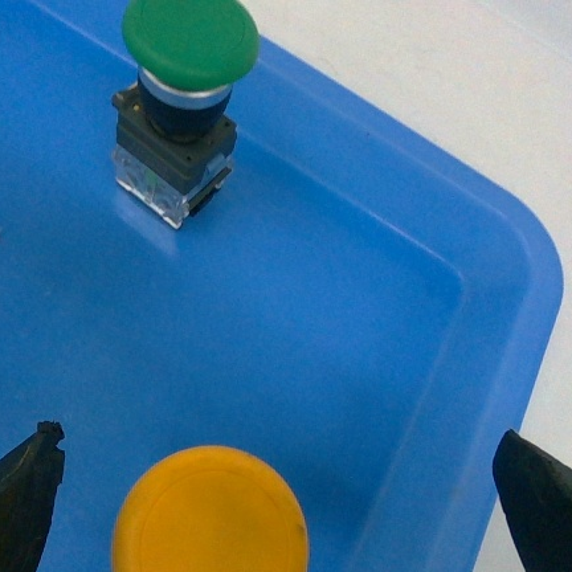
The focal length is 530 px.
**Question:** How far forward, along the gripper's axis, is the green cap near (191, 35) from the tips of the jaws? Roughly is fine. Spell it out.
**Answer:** Nine centimetres.

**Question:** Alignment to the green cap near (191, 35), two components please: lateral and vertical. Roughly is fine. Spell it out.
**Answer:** Two centimetres left, seven centimetres up.

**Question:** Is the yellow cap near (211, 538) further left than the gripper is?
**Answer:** Yes.

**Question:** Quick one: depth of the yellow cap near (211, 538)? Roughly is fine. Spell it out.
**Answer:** Ten centimetres.

